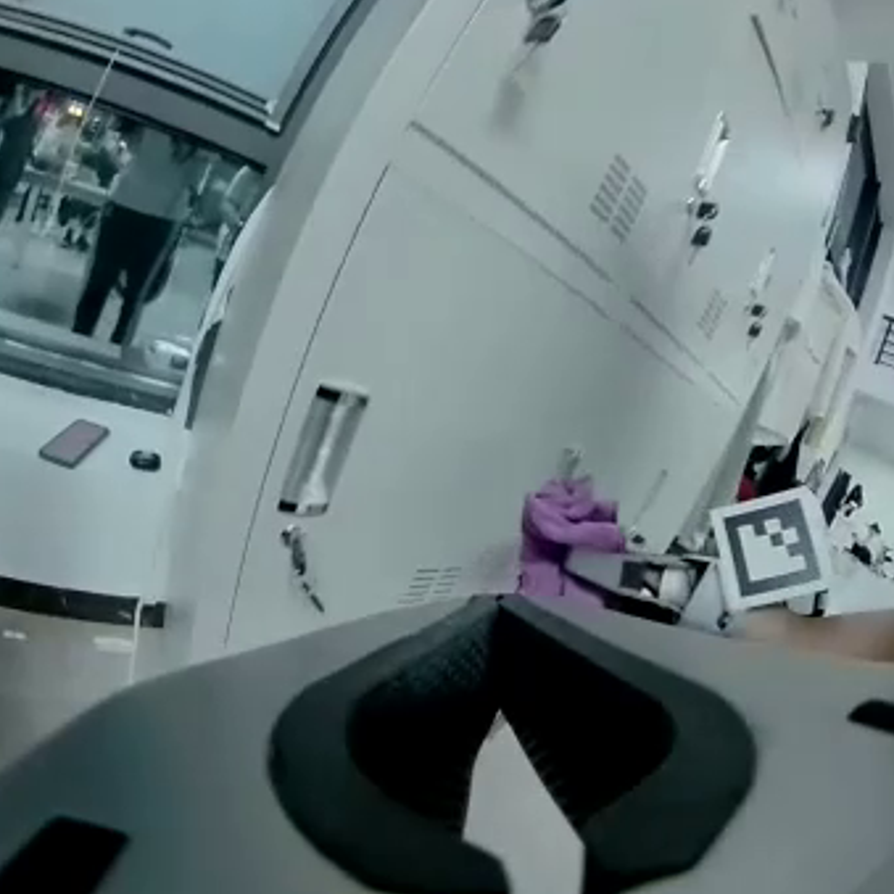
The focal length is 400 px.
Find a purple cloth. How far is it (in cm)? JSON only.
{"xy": [565, 515], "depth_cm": 30.7}
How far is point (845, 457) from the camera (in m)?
5.435
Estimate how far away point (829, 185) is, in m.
0.704
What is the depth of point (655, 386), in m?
0.527
